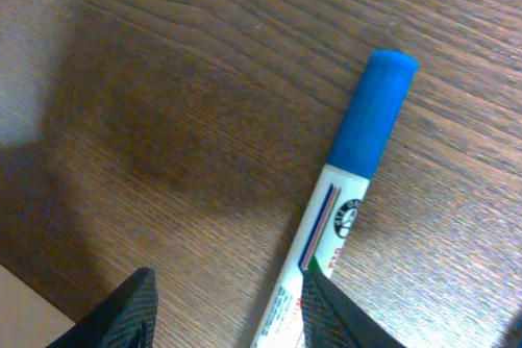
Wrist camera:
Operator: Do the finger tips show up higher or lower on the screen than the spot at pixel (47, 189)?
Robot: lower
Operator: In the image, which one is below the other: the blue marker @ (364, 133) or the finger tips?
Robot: the finger tips
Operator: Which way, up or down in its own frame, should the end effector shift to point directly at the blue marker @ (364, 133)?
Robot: up
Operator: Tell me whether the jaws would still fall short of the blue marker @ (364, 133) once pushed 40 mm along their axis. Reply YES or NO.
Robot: NO
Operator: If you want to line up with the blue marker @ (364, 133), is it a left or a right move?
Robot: right
